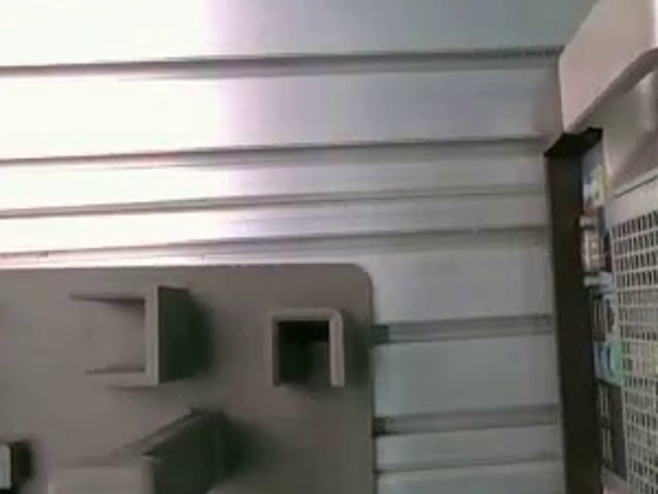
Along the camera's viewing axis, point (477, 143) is 15.1 inches out.
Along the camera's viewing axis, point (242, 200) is 15.3 inches out.
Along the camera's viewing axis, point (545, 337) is 14.8 inches out.
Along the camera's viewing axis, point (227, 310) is 14.9 inches out.
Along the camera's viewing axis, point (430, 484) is 14.7 inches out.
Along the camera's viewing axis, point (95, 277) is 15.1 inches out.
